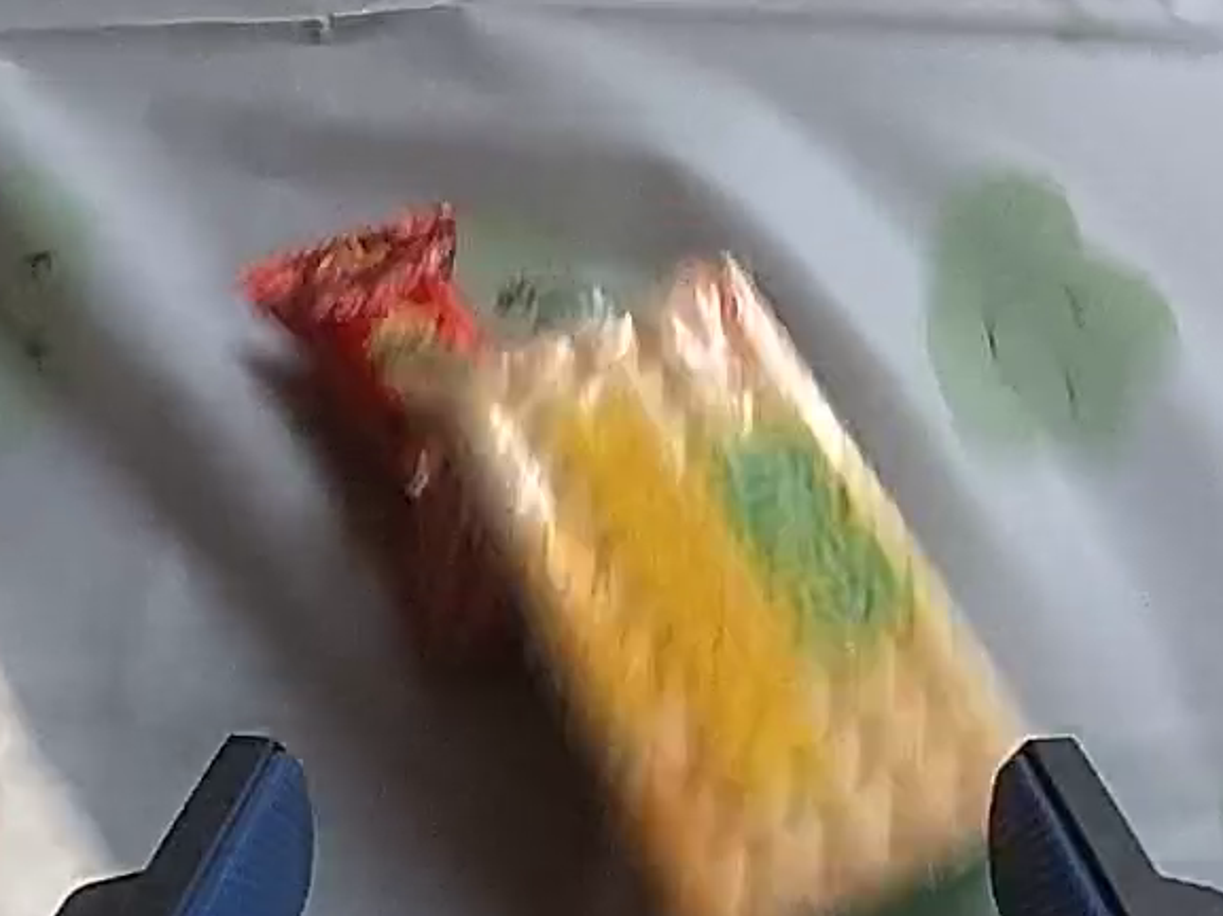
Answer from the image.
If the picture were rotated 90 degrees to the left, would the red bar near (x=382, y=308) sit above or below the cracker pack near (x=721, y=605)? Below
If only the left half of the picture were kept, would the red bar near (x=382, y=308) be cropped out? No
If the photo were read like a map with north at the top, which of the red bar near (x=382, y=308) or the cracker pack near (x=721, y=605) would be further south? The cracker pack
